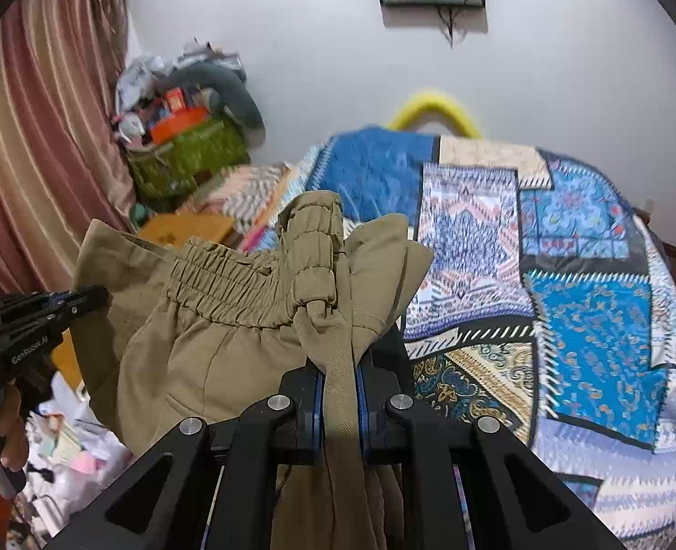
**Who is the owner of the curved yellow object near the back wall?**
The photo does not show who owns the curved yellow object, so this cannot be determined.

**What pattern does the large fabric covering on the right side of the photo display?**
It displays a patchwork pattern of variously decorated panels.

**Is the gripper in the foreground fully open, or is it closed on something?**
The gripper is closed on a piece of fabric.

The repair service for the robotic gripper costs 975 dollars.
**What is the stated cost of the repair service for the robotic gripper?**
975 dollars

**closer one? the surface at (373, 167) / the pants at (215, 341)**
pants at (215, 341)

